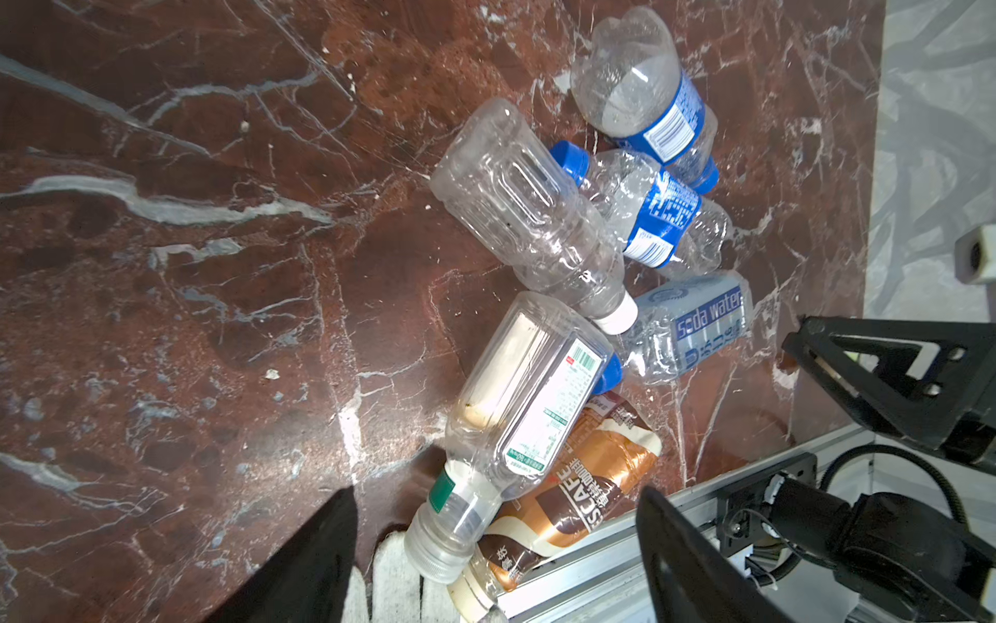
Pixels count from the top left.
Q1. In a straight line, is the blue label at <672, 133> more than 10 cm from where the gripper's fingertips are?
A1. yes

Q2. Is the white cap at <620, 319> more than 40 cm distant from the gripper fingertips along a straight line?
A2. no

